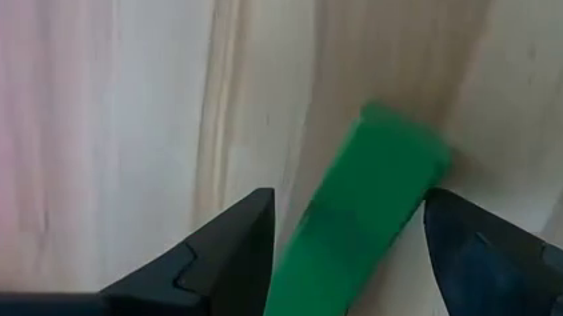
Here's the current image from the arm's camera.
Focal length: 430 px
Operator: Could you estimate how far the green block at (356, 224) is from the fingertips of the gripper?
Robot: 0.2in
